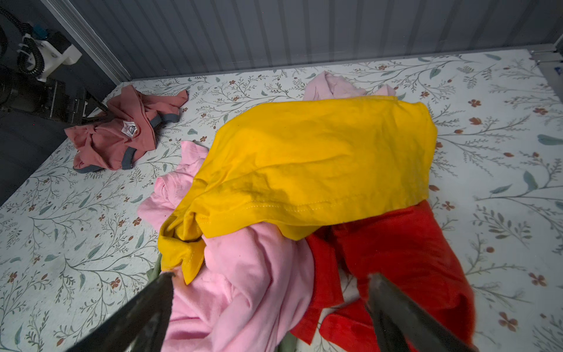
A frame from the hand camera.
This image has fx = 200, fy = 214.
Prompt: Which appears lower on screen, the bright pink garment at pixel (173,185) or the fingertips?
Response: The fingertips are lower in the shot.

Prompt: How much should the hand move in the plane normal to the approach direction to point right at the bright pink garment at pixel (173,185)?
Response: You'd move 0.170 m to the left and 0.090 m down.

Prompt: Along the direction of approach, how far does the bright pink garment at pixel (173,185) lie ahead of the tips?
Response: That'd be 0.242 m.

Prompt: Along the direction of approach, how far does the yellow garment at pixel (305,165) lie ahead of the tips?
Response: That'd be 0.119 m.

